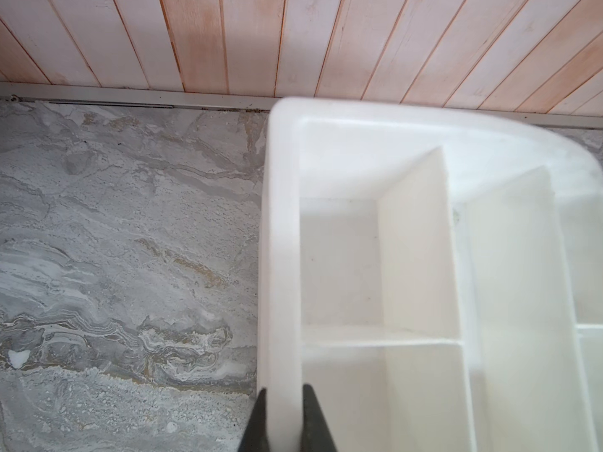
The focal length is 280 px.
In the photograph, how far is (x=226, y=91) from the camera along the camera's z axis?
42.5cm

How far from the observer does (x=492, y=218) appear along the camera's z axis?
0.578ft

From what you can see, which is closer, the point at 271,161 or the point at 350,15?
the point at 271,161

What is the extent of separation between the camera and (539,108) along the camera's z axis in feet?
1.69

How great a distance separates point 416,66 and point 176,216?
1.254ft

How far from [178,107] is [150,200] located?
0.14 meters

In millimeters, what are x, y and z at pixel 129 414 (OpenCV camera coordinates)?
(-183, 188, 281)

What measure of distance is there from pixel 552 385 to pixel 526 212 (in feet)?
0.27

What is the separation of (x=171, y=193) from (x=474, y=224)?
329 mm

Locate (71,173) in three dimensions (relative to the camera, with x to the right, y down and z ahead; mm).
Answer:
(-291, -61, 342)

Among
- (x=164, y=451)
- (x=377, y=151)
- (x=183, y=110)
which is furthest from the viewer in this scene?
(x=183, y=110)

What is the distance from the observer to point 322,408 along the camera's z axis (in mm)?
161

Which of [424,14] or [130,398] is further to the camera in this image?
[424,14]

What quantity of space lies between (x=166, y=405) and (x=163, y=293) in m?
0.11

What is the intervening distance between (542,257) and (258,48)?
36.5 cm

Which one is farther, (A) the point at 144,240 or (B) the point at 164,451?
(A) the point at 144,240

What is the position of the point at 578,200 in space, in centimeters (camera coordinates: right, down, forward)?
(14.5, -1.2, 15.8)

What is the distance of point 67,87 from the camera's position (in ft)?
1.26

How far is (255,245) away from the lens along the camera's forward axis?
0.36 m

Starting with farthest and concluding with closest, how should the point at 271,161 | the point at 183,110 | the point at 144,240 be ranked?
the point at 183,110 > the point at 144,240 > the point at 271,161

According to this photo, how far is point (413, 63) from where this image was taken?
41.3 cm

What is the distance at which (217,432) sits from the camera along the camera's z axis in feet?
0.95

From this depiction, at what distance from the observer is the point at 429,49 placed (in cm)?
39.6
